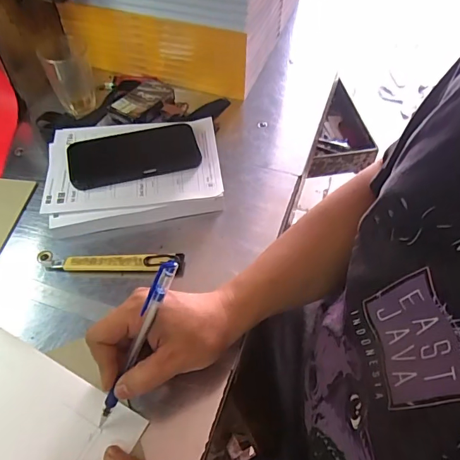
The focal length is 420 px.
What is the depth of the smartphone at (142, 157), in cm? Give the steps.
Edge pixels: (67, 169), (197, 144)
Physical size parallel to the image plane ≈ 17.1 cm
Apparent size = √((197 - 67)² + (169 - 144)²) = 132 px
Distance from the camera = focal length × physical size / apparent size = 420 × 17.1 / 132 = 54.4 cm
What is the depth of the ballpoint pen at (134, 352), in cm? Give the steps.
Edge pixels: (172, 260), (99, 426)
Physical size parallel to the image plane ≈ 15.2 cm
Apparent size = √((172 - 99)² + (426 - 260)²) = 181 px
Distance from the camera = focal length × physical size / apparent size = 420 × 15.2 / 181 = 35.3 cm
